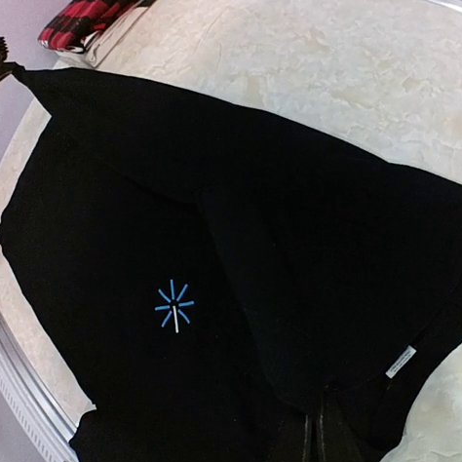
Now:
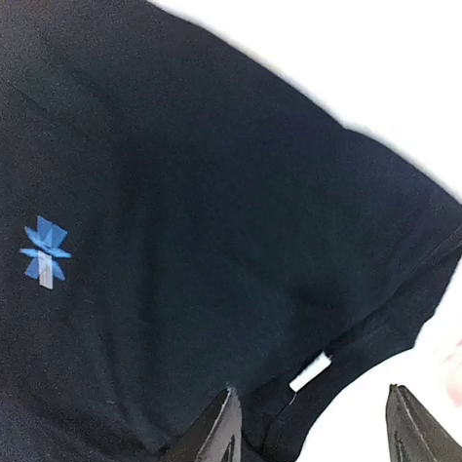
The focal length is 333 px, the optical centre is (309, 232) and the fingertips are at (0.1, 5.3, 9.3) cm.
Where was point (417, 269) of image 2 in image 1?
out of view
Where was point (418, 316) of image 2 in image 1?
out of view
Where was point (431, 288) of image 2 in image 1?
out of view
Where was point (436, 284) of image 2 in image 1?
out of view
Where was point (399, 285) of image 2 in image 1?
[459, 276]
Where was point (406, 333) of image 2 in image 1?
out of view
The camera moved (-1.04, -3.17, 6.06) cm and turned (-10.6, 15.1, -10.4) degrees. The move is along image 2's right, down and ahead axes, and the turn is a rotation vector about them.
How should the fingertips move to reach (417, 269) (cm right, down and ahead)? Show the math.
In image 1: out of view, so can't triangulate
Depth by eye ≈ 19.4 cm
Right of the camera ≈ 6.6 cm
Down from the camera ≈ 2.2 cm
From the fingertips = (right, down, depth) − fingertips = (6.6, 2.2, 19.4) − (0.1, 5.3, 9.3) = (6.5, -3.1, 10.1) cm
Between the fingers? no
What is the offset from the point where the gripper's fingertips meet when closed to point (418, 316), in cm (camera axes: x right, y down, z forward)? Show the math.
In image 1: out of view, so can't triangulate
Depth by eye ≈ 20.0 cm
Right of the camera ≈ 6.9 cm
Down from the camera ≈ 5.3 cm
From the fingertips = (right, down, depth) − fingertips = (6.9, 5.3, 20.0) − (0.1, 5.3, 9.3) = (6.8, 0.0, 10.7) cm
Between the fingers? no
